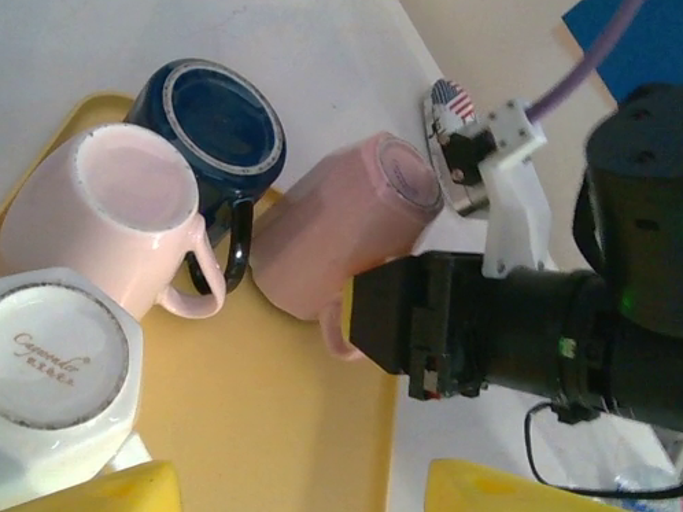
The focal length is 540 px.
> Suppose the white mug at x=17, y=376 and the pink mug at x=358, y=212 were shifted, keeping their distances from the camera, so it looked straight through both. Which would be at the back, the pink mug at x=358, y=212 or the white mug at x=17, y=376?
the pink mug
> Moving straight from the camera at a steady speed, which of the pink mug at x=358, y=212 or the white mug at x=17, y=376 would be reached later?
the pink mug
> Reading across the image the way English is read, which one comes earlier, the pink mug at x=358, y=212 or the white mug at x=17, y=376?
the white mug
